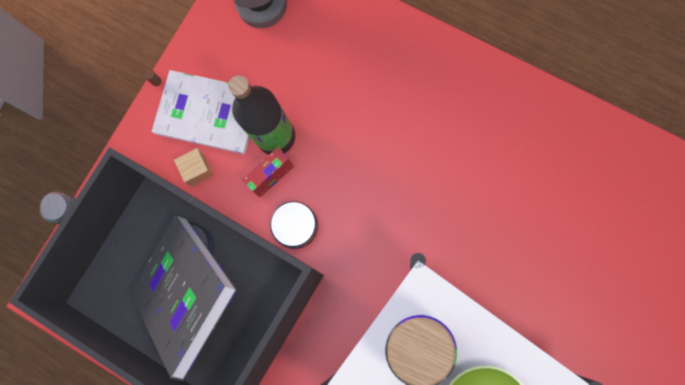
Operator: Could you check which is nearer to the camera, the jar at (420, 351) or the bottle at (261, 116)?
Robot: The jar.
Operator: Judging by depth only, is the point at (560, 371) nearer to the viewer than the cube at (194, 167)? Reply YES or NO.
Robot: YES.
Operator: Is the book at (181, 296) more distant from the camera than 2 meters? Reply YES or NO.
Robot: NO.
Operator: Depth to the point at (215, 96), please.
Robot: 1.36 meters.
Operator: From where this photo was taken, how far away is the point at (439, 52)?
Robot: 1.34 meters.
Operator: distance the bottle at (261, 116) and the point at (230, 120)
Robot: 0.23 meters.
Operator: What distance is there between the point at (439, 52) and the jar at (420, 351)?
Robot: 0.70 meters.
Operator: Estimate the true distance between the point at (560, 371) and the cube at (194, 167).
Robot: 0.72 meters.
